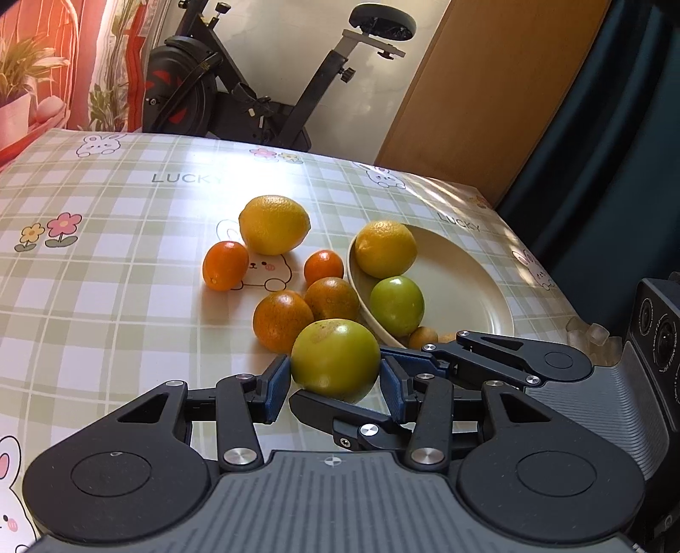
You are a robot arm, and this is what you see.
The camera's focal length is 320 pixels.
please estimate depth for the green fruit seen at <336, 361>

12.4 centimeters.

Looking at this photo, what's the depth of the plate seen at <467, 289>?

34.7 centimeters.

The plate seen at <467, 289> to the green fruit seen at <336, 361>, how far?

27.3 centimeters.

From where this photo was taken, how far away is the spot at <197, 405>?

8.7 centimeters.

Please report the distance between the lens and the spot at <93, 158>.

30.3 centimeters.

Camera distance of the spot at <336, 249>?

32.7 centimeters.

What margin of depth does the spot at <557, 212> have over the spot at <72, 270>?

33.2 centimeters.

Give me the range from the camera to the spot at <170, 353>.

19.5 centimeters.

